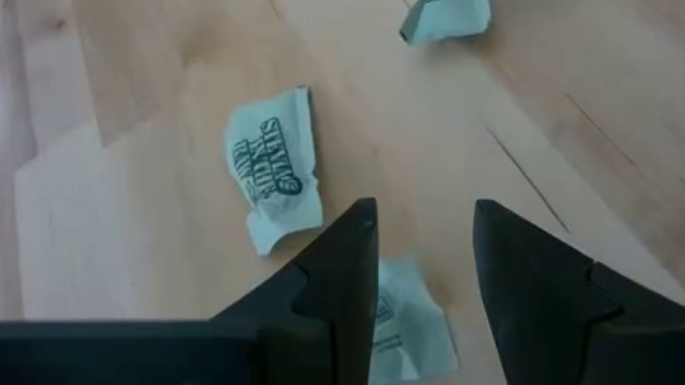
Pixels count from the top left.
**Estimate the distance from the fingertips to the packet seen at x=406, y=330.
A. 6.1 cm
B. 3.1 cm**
B

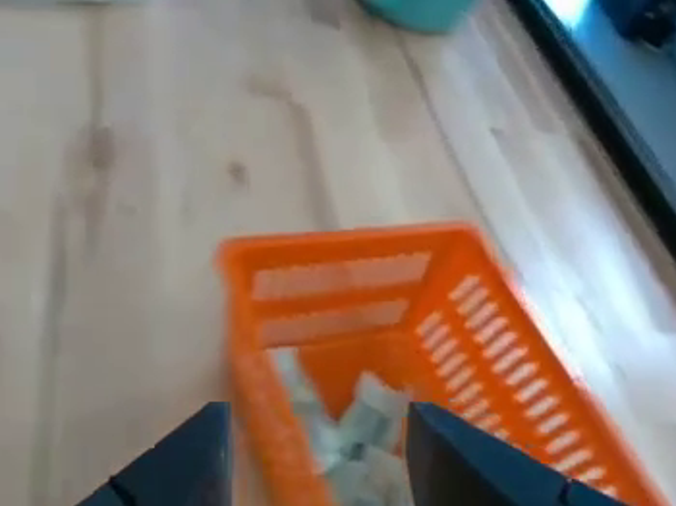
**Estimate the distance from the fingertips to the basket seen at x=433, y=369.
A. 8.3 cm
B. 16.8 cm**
B

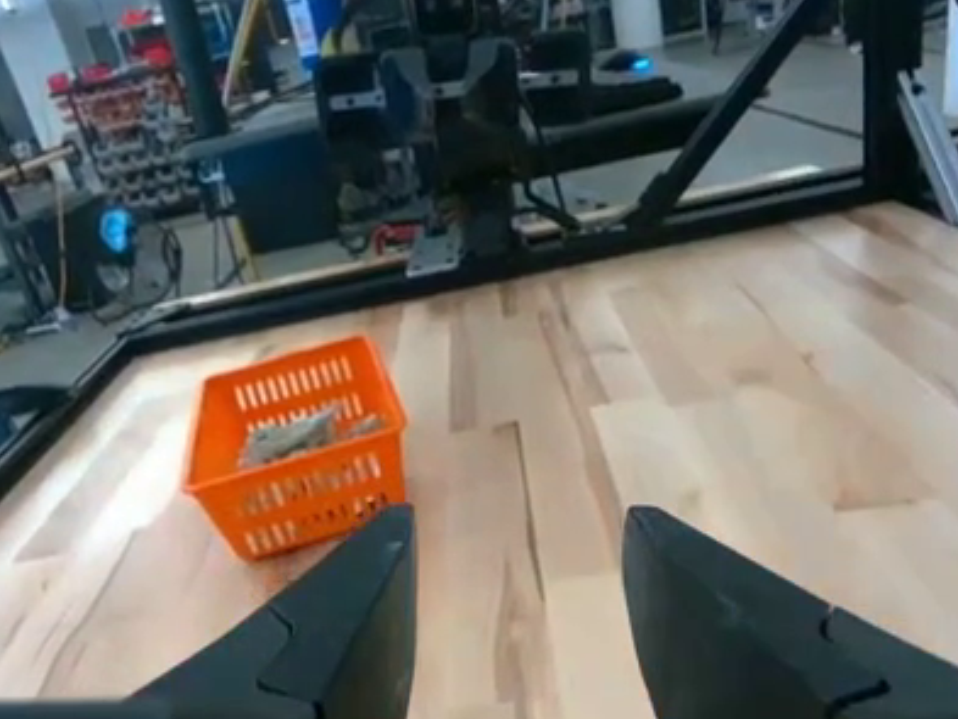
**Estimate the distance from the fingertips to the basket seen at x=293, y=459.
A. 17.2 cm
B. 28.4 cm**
B

